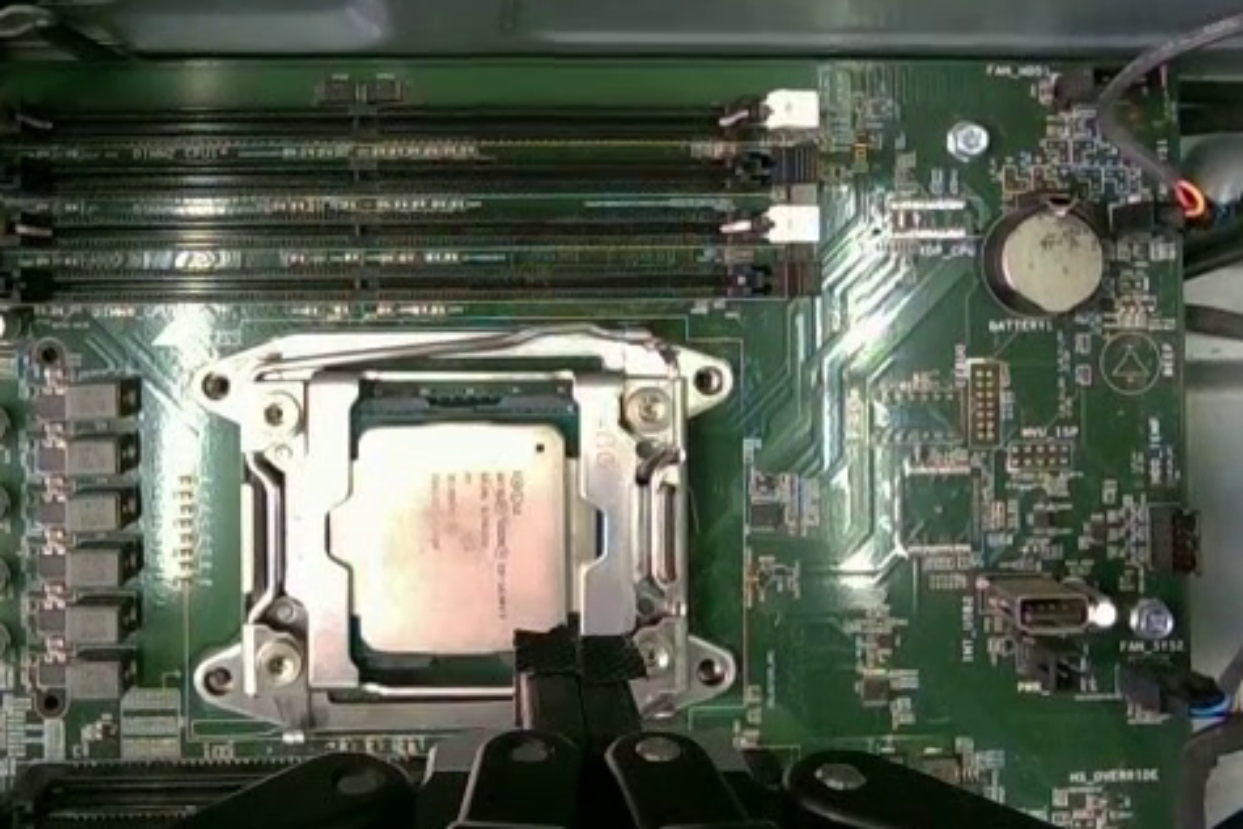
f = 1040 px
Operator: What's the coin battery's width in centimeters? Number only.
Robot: 2.3
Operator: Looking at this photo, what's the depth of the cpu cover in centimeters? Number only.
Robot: 19.3
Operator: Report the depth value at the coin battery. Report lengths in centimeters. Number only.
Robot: 19.7
